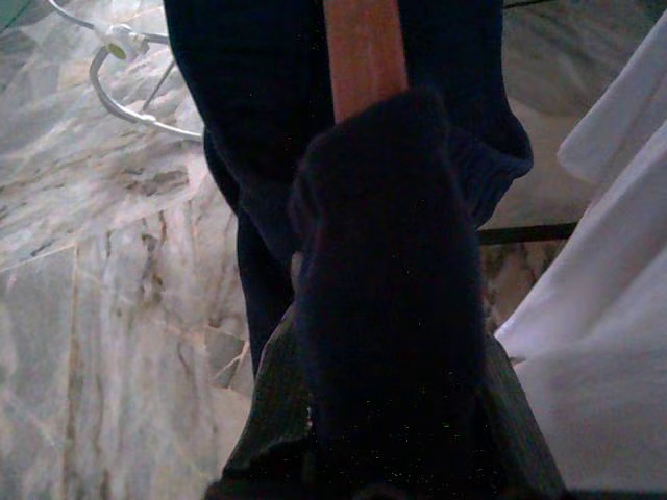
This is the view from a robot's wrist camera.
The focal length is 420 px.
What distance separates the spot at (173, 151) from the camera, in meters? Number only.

1.097

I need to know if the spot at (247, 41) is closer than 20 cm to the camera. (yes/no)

yes

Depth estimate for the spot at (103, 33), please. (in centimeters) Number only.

84.9

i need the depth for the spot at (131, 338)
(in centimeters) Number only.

88.4

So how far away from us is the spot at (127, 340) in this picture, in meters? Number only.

0.883

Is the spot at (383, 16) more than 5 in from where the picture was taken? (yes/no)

no

